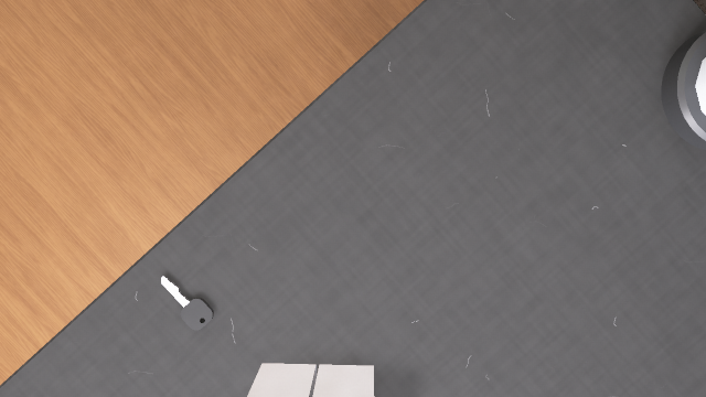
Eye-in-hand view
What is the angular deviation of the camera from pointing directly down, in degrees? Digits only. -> 3
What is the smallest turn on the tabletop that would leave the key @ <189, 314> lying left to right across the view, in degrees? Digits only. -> 48
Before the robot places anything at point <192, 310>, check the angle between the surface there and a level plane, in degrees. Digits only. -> 0
